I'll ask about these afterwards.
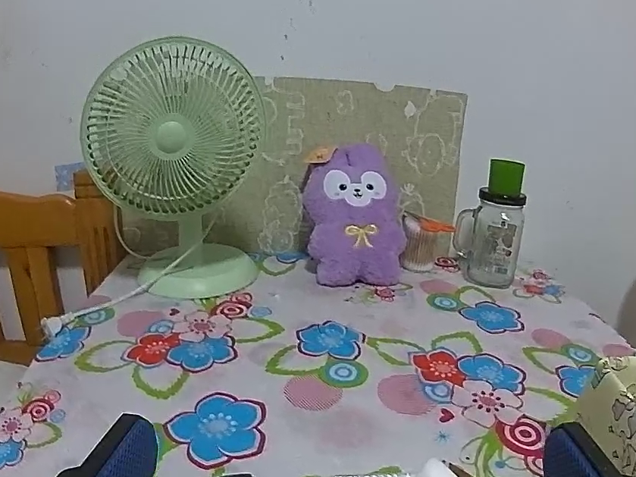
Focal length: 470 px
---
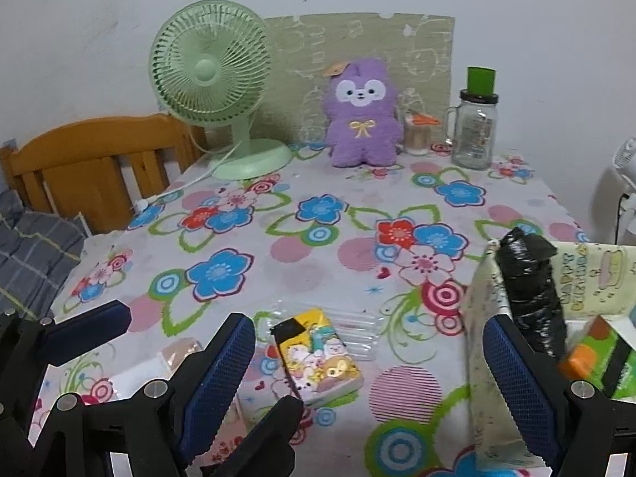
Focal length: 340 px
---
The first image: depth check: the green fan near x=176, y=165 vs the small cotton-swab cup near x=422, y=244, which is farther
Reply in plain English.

The farther one is the small cotton-swab cup.

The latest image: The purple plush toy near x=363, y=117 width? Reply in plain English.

12.7 centimetres

